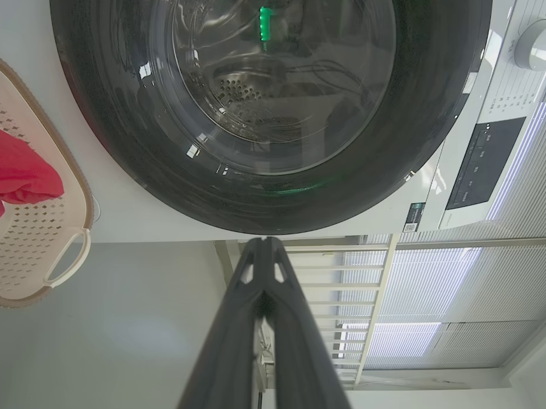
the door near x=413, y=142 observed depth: 38.5 cm
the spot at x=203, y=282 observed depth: 149.0 cm
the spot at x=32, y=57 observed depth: 36.9 cm
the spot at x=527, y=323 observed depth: 225.3 cm
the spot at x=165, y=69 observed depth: 40.4 cm
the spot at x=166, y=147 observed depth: 40.9 cm
